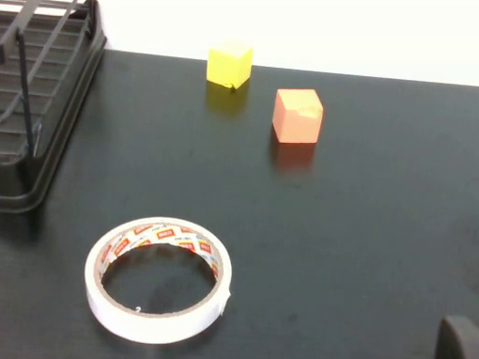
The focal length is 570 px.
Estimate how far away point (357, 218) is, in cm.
47.8
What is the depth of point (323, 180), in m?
0.510
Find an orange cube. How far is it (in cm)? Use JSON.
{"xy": [298, 114], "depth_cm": 52.9}
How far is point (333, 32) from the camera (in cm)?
66.1
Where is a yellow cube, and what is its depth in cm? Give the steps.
Pixel: (230, 64)
Edges: (227, 88), (232, 39)
Apparent span = √((232 − 227)² + (88 − 39)²) = 49 px
True span ≈ 5.2 cm
Depth = focal length × true span ÷ apparent span = 570 × 5.2 ÷ 49 = 60.5 cm
